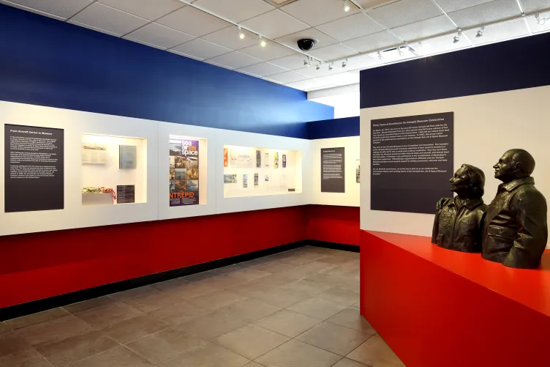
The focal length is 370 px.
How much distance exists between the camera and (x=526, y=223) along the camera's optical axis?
2281 millimetres

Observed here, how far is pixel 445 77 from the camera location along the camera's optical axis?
3.55 metres

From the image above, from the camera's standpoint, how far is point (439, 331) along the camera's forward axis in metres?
2.50

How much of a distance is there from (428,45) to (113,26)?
472 cm

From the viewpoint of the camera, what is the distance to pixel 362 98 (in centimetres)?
419

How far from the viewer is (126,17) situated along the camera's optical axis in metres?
4.66

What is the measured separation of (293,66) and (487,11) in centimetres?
321

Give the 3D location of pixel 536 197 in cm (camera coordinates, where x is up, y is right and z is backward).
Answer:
(-9, 165, -231)

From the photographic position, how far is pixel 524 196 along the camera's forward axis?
7.61ft

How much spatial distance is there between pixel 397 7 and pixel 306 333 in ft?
13.0

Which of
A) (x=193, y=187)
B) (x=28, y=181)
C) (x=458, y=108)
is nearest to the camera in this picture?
(x=458, y=108)

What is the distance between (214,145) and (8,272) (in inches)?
131

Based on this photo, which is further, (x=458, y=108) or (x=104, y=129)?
(x=104, y=129)

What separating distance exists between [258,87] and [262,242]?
10.5 ft

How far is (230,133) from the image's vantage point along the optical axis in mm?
6496

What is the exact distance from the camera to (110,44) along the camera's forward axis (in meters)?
5.16

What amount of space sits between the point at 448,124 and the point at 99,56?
4521mm

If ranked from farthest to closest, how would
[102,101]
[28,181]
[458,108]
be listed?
[102,101], [28,181], [458,108]

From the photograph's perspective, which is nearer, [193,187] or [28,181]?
[28,181]

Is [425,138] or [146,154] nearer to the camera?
[425,138]

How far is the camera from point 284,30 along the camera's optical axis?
517cm

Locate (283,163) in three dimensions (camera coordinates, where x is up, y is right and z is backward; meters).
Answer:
(0.44, 0.19, -8.06)

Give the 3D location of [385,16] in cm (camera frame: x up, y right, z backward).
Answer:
(216, 143, -472)
